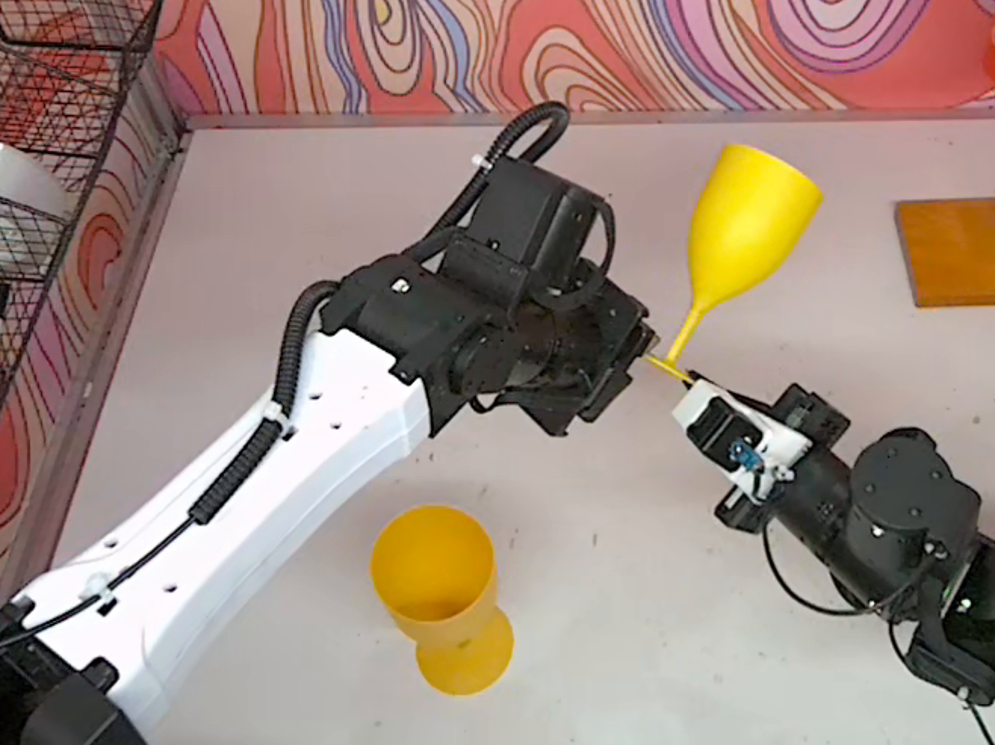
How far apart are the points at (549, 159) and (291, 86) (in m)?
0.651
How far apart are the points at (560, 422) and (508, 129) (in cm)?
19.7
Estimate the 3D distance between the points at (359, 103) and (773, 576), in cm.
85.5
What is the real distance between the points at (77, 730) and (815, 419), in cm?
44.2
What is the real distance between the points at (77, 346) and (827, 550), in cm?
78.7
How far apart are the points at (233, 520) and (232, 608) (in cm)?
4.4
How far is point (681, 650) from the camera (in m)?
0.863
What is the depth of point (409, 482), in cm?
94.9
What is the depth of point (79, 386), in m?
1.071
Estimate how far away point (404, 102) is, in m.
1.264
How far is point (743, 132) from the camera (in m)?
1.275
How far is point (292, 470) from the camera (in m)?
0.477
